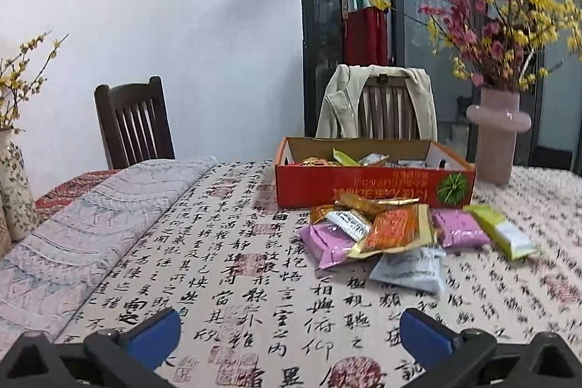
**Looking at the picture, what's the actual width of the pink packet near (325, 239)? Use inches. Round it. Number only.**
2

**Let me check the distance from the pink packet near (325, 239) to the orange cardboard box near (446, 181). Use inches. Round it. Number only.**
10

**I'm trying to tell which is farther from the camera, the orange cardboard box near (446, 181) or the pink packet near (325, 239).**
orange cardboard box

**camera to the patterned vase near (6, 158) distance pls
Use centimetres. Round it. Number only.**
41

